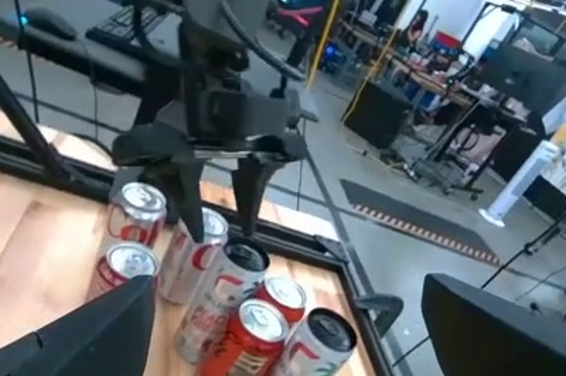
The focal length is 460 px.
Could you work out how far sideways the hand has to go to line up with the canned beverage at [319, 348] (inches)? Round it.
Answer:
Just about 2 inches right.
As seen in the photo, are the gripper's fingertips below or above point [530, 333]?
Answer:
In the photo, the gripper's fingertips are above point [530, 333].
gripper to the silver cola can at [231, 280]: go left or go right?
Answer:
Pretty sure it's left.
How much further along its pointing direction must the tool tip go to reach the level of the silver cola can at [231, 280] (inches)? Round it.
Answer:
13 inches along the approach axis.
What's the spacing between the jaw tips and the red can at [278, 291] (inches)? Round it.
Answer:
Distance is 16 inches.
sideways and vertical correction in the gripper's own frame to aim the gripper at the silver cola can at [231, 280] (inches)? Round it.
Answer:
Shift 1 inch left and 7 inches down.
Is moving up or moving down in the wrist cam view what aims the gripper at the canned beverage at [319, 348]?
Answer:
I'd say down.
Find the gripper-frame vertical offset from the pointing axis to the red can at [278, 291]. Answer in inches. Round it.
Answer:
Move 8 inches down.
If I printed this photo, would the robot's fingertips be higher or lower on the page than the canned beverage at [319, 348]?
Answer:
In the photo, the robot's fingertips appear higher than the canned beverage at [319, 348].
